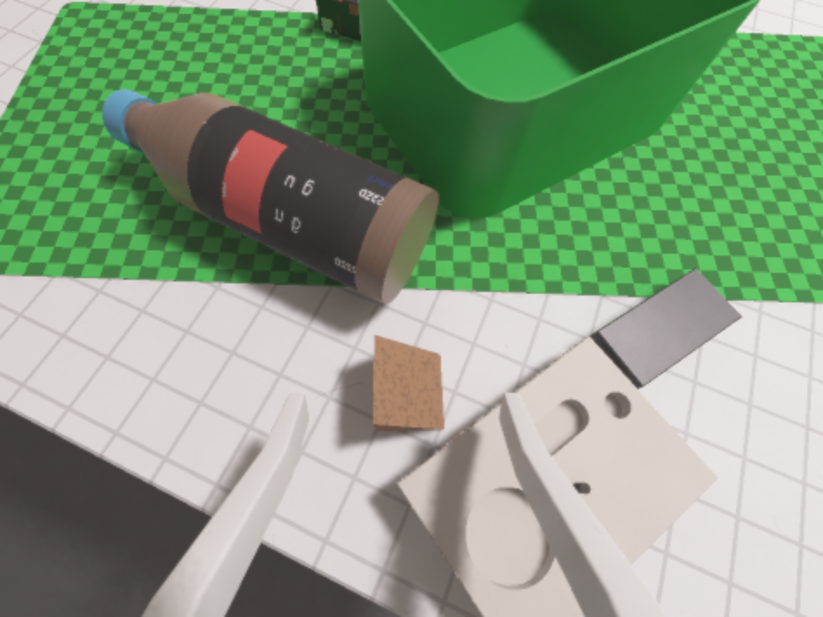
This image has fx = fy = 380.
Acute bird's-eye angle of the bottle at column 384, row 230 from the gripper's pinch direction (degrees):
28°
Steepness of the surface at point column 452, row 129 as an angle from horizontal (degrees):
90°
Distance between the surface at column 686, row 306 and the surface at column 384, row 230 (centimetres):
17.0 cm
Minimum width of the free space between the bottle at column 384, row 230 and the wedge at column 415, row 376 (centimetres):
2.0 cm
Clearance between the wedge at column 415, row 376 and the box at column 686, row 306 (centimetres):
8.1 cm
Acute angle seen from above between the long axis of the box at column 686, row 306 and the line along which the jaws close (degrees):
31°
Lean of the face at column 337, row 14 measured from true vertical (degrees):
0°
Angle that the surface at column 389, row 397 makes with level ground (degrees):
45°
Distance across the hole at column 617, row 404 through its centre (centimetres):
1.3 cm
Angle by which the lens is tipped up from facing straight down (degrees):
23°
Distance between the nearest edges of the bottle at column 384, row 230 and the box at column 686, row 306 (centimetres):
10.5 cm
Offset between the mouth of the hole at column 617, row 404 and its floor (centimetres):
0.8 cm
